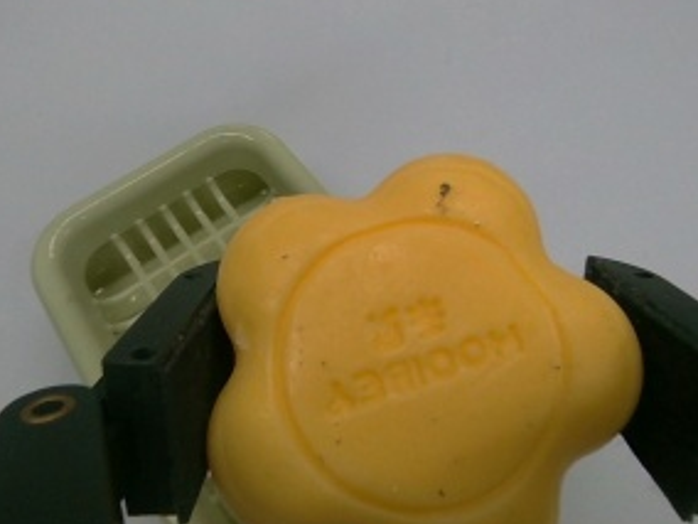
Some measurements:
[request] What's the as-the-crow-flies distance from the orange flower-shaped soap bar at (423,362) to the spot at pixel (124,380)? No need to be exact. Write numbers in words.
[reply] Four centimetres
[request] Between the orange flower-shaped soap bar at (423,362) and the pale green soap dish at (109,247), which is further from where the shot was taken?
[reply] The pale green soap dish
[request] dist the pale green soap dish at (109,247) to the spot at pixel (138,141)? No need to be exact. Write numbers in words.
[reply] Six centimetres
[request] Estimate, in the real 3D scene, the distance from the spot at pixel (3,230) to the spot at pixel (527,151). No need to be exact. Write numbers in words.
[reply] Twenty centimetres
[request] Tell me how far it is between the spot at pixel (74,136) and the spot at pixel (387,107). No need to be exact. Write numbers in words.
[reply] Twelve centimetres
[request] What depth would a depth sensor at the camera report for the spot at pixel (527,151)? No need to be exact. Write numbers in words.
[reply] Twenty-one centimetres
